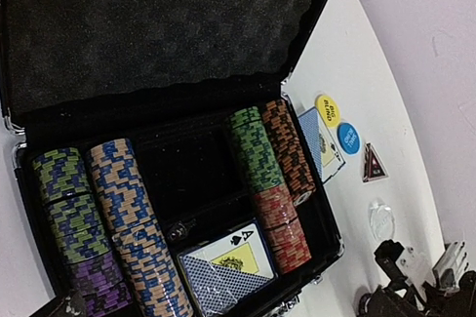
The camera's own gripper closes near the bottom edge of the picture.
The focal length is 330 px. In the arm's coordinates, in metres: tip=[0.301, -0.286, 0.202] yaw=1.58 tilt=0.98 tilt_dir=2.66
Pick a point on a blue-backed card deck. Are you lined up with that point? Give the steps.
Blue-backed card deck: at (218, 290)
Going straight down, the gripper lands at: (104, 284)
Offset right in the picture ≈ 0.106 m
Offset up in the picture ≈ -0.003 m
Picture right, in the arm's axes = (cos(yaw), sin(yaw)) = (cos(1.58), sin(1.58)) = (-0.009, 1.000)
Picture up, in the arm's axes = (-sin(yaw), cos(yaw)) = (-1.000, -0.009)
Move = offset right · picture right + offset up · picture up = 0.106 · (-0.009, 1.000) + (-0.003) · (-1.000, -0.009) = (0.002, 0.106) m
Target = tip + move = (0.301, -0.286) + (0.002, 0.106) = (0.303, -0.180) m
Length of the move = √(0.002² + 0.106²) = 0.106 m
Lined up (within 0.02 m)? 0.106 ≥ 0.02, so no
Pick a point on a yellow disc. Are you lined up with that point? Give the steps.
Yellow disc: at (326, 109)
Going straight down, the gripper lands at: (104, 284)
Offset right in the picture ≈ 0.300 m
Offset up in the picture ≈ 0.237 m
Picture right, in the arm's axes = (cos(yaw), sin(yaw)) = (cos(1.58), sin(1.58)) = (-0.009, 1.000)
Picture up, in the arm's axes = (-sin(yaw), cos(yaw)) = (-1.000, -0.009)
Move = offset right · picture right + offset up · picture up = 0.300 · (-0.009, 1.000) + 0.237 · (-1.000, -0.009) = (-0.240, 0.298) m
Target = tip + move = (0.301, -0.286) + (-0.240, 0.298) = (0.061, 0.012) m
Length of the move = √((-0.240)² + 0.298²) = 0.383 m
Lined up (within 0.02 m)? 0.383 ≥ 0.02, so no
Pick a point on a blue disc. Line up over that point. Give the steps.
Blue disc: at (347, 138)
Going straight down, the gripper lands at: (104, 284)
Offset right in the picture ≈ 0.345 m
Offset up in the picture ≈ 0.201 m
Picture right, in the arm's axes = (cos(yaw), sin(yaw)) = (cos(1.58), sin(1.58)) = (-0.009, 1.000)
Picture up, in the arm's axes = (-sin(yaw), cos(yaw)) = (-1.000, -0.009)
Move = offset right · picture right + offset up · picture up = 0.345 · (-0.009, 1.000) + 0.201 · (-1.000, -0.009) = (-0.204, 0.343) m
Target = tip + move = (0.301, -0.286) + (-0.204, 0.343) = (0.097, 0.057) m
Length of the move = √((-0.204)² + 0.343²) = 0.399 m
Lined up before moving (within 0.02 m)? 0.399 ≥ 0.02, so no
